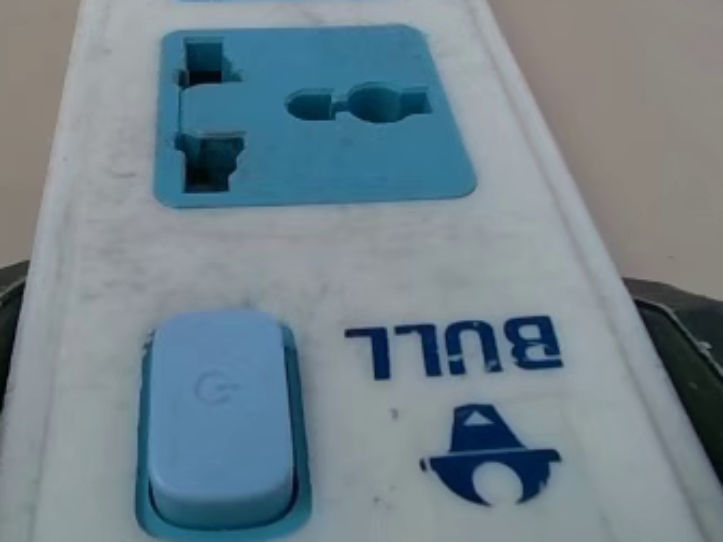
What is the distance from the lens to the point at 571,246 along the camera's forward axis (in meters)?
0.084

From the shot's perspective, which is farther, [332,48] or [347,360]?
[332,48]

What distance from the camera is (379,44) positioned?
0.338ft

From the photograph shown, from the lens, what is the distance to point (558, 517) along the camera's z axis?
6.7cm

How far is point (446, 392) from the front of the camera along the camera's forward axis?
7.2 centimetres

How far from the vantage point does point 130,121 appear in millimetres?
88

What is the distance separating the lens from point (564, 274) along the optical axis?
8.1cm

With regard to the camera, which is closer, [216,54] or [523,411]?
[523,411]

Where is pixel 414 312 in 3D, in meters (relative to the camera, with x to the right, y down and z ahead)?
(0.004, 0.004, 0.076)

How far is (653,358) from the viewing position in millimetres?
76

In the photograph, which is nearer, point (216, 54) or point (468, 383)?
point (468, 383)

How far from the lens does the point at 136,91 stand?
92 millimetres

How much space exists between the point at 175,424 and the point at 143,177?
29 millimetres

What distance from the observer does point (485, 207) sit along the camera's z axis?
8.5cm

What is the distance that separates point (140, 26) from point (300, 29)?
0.020 m

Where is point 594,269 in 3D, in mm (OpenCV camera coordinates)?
(21, 0, 82)

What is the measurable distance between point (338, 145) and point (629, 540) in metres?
0.045

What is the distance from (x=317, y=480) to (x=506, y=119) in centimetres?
4.9

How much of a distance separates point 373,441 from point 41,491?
26mm

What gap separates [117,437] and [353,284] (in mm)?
25

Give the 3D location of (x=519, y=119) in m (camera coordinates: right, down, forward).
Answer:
(0.017, -0.017, 0.098)
